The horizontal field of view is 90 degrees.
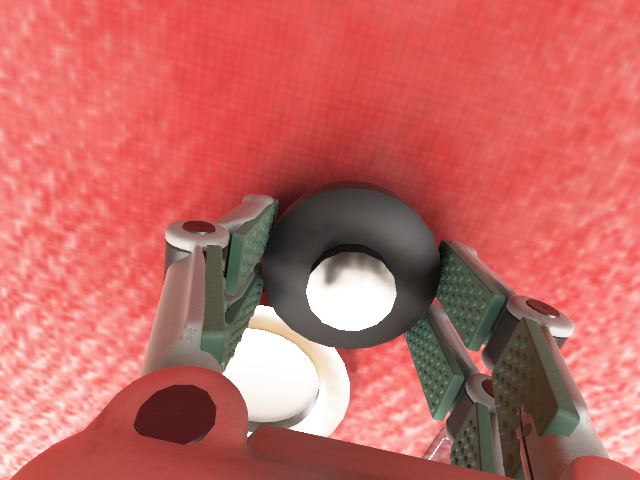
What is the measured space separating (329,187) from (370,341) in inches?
2.52

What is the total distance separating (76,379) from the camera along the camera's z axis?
19.2 centimetres

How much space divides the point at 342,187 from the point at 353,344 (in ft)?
0.211

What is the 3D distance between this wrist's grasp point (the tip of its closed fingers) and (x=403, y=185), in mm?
52

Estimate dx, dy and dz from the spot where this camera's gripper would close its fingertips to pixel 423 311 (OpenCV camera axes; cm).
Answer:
(3.1, 0.9, 0.0)

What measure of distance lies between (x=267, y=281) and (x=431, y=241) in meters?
0.064

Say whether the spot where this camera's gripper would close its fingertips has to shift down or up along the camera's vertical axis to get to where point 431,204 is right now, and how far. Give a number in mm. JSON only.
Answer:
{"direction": "up", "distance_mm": 35}

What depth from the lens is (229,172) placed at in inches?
5.64

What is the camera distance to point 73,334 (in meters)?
0.180

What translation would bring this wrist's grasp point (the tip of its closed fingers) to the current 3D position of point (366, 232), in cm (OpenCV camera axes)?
(0.6, -2.2, -1.4)

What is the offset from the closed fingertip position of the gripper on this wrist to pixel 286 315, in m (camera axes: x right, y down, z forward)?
(-0.024, 0.011, 0.002)

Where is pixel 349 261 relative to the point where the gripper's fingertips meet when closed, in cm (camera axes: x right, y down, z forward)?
(0.0, -1.2, -1.8)

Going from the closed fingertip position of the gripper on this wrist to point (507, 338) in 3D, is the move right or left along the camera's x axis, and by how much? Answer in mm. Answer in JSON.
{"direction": "right", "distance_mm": 41}

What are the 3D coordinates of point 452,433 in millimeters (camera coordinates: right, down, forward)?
(42, 62, 102)

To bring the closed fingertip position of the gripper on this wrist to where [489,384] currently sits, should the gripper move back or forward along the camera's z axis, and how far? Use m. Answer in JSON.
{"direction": "back", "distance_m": 0.029}

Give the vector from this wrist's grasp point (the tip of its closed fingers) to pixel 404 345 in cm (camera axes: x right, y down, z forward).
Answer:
(3.5, 3.7, 4.2)

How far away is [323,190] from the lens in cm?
11.7

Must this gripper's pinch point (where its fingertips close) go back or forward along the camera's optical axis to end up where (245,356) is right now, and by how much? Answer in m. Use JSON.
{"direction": "forward", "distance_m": 0.047}

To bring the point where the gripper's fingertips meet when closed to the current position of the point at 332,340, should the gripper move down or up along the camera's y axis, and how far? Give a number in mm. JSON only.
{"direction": "down", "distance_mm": 22}

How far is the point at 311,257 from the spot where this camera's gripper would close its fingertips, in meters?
0.021
